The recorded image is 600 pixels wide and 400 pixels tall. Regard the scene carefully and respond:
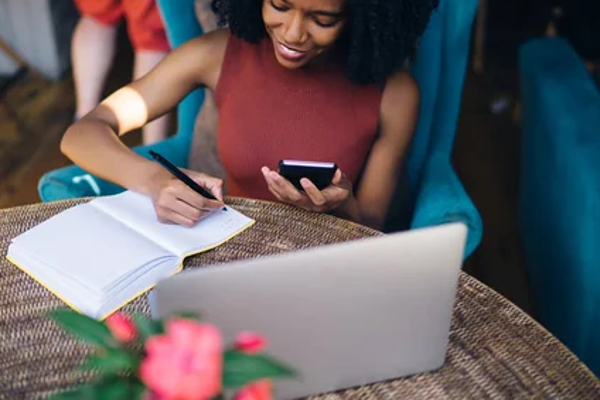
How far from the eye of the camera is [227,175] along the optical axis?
1688 millimetres

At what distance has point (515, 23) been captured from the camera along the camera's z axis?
3.71m

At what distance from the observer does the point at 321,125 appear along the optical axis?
1558 millimetres

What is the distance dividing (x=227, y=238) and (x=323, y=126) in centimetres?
37

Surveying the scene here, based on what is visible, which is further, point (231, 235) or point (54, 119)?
point (54, 119)

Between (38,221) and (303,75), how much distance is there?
562 millimetres

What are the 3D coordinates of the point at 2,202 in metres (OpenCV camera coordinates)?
(-0.99, 0.01, 2.70)

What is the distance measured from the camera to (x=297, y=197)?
1347 mm

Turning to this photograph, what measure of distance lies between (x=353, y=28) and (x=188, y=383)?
99cm

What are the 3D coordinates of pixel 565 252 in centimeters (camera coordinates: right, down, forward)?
(57, 11, 178)

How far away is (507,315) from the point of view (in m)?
1.15

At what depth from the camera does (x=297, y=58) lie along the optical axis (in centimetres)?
147

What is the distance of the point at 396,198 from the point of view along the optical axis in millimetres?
1724

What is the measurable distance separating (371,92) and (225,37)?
12.3 inches

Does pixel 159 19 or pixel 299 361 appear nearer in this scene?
pixel 299 361

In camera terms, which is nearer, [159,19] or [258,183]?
[258,183]

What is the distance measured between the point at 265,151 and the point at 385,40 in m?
0.31

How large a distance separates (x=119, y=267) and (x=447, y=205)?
25.0 inches

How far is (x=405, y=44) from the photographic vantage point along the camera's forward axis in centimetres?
152

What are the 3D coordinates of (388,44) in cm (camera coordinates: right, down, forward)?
(16, -28, 147)

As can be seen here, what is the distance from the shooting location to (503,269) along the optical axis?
2.47 meters

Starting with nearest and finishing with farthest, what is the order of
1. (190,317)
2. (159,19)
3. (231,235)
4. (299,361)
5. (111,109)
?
(190,317), (299,361), (231,235), (111,109), (159,19)

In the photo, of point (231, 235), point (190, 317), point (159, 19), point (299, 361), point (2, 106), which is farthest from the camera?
point (2, 106)
